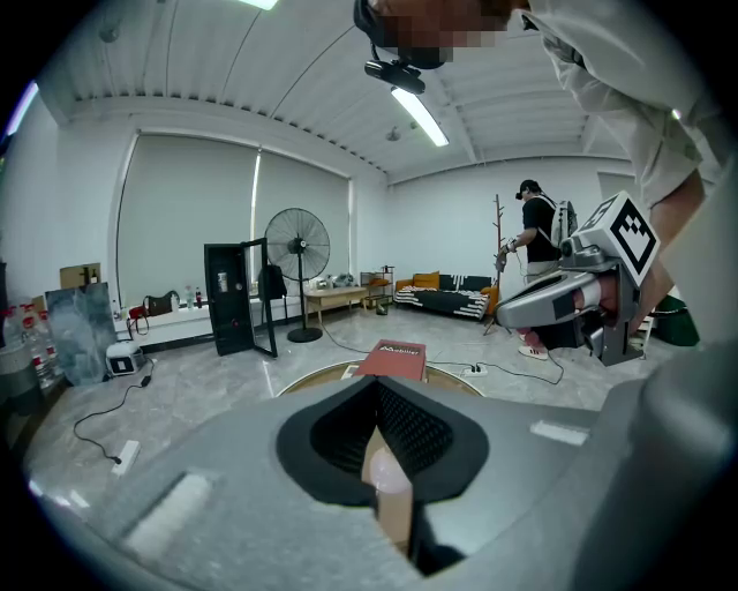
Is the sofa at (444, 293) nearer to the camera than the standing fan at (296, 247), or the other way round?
standing fan

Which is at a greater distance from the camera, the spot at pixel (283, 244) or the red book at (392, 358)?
spot at pixel (283, 244)

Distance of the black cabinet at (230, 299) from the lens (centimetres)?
141

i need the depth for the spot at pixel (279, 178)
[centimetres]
214

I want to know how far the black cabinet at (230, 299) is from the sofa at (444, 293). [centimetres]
283

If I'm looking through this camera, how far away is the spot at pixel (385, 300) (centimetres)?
345

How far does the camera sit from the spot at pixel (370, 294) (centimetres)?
349

